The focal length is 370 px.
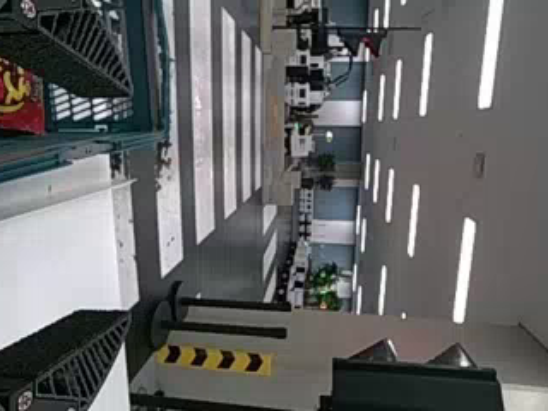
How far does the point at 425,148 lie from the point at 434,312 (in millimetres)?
2499

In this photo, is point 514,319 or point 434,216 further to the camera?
point 434,216

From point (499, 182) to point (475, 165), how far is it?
0.584 metres

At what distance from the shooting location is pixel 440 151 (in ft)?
16.685

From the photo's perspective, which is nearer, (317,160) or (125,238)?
(125,238)

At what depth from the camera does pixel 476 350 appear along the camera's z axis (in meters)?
2.577

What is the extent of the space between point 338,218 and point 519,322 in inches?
374.61

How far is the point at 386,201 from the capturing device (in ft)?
29.066

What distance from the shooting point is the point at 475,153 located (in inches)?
155.10

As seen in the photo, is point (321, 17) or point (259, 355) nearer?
point (259, 355)

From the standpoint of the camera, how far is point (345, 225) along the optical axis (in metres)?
12.404

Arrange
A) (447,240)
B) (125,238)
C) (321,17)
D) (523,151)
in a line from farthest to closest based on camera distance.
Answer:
(321,17) → (447,240) → (523,151) → (125,238)

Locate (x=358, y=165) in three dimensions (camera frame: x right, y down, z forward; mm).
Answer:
(2746, -1308, 12067)

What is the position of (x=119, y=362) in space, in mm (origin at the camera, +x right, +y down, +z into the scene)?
(-269, 273, 641)

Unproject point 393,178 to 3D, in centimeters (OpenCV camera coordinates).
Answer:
(261.4, -58.5, 817.7)

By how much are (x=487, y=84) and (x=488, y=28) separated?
555 millimetres

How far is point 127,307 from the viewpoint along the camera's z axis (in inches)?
83.41

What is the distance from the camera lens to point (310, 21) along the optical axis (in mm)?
7973

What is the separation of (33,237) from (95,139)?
0.202 metres

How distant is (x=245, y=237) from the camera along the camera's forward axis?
5318 millimetres

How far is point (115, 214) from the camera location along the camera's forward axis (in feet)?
6.430

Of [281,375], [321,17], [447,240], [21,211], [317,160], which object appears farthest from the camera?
[317,160]

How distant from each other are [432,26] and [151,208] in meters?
5.399
